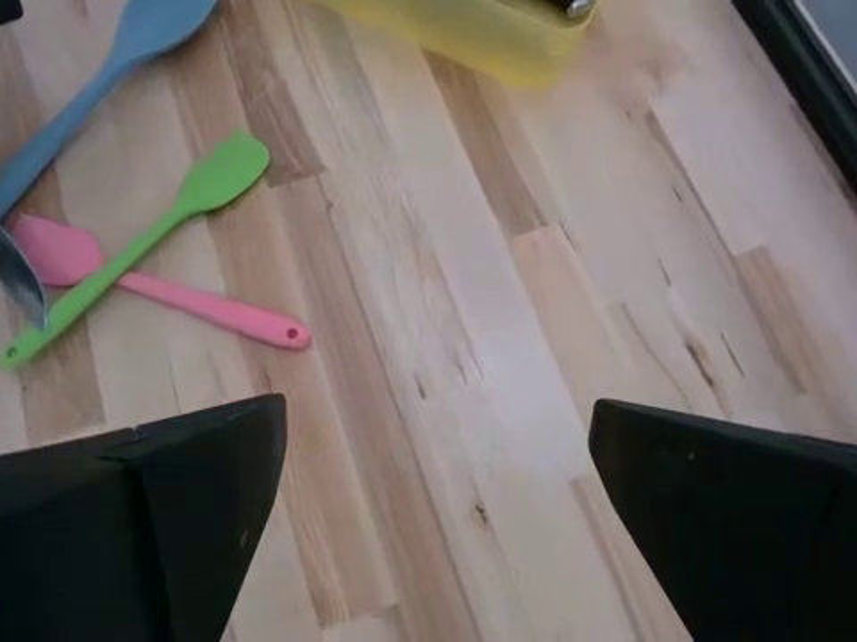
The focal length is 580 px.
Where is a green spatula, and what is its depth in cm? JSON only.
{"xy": [225, 175], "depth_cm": 37.6}
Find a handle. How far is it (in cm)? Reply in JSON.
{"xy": [261, 323], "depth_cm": 34.4}
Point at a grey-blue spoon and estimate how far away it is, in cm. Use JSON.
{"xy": [161, 27], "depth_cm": 39.5}
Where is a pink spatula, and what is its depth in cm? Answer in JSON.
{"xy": [61, 250], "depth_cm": 36.3}
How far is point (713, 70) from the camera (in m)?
0.399
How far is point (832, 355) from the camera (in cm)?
34.1
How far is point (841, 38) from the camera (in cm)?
40.1
